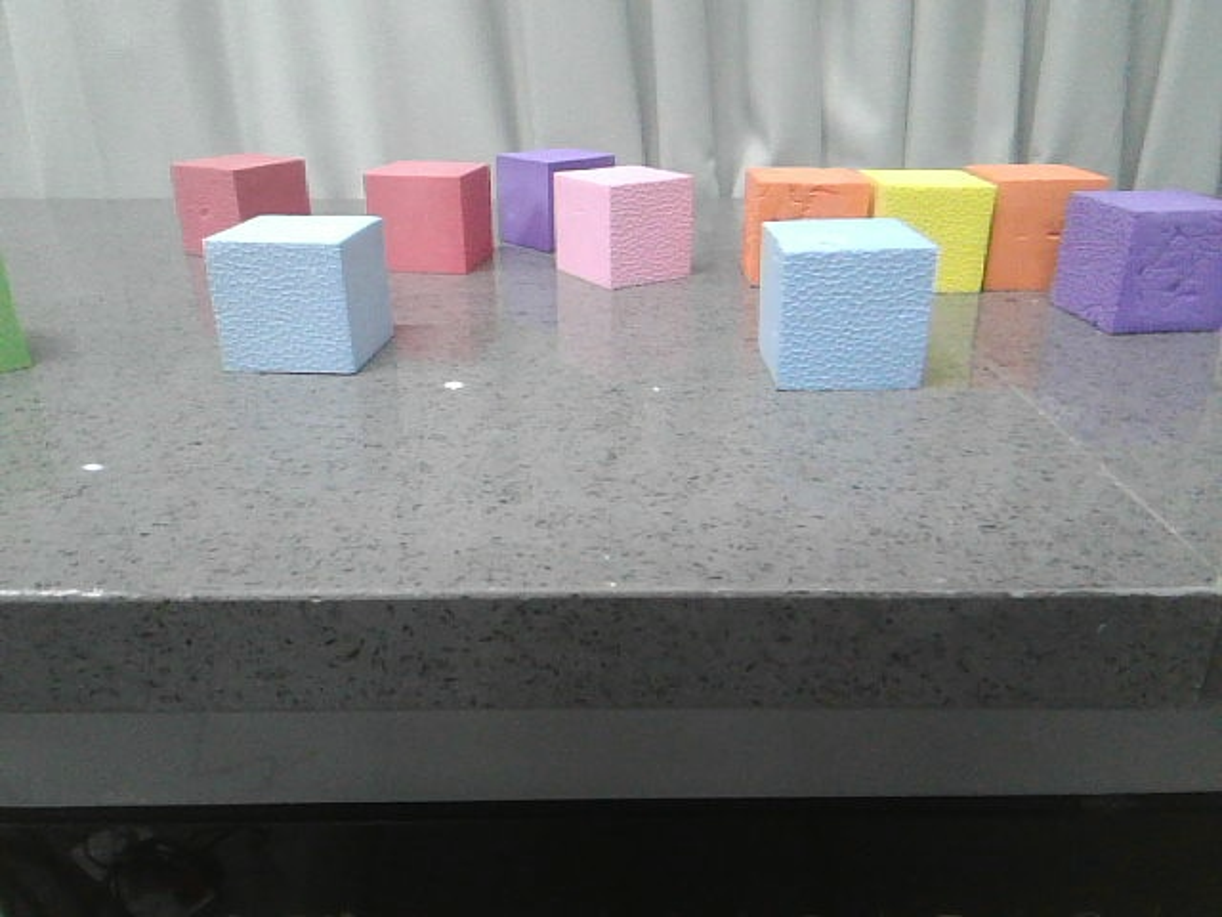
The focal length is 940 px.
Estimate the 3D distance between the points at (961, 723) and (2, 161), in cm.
92.2
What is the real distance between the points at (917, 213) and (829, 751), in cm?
32.7
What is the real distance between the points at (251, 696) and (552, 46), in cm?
65.7
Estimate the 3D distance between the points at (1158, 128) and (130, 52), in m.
0.880
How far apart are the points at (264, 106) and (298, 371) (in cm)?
52.7
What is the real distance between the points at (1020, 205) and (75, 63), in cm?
76.1
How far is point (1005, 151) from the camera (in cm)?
83.5
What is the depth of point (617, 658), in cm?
26.3
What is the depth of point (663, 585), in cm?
25.7
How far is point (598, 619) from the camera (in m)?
0.258
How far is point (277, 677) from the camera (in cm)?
26.6
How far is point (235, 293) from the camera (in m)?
0.404
